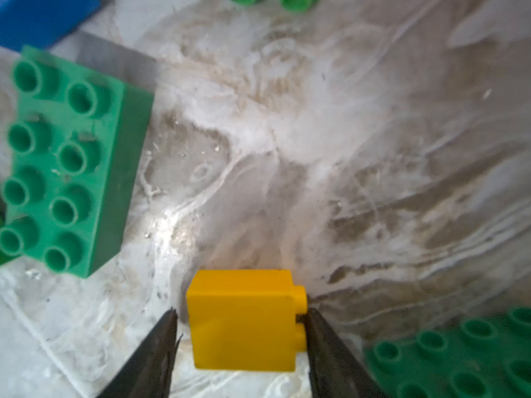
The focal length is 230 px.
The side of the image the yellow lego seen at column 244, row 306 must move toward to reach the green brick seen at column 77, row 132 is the left.
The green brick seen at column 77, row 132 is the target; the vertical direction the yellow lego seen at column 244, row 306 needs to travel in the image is up.
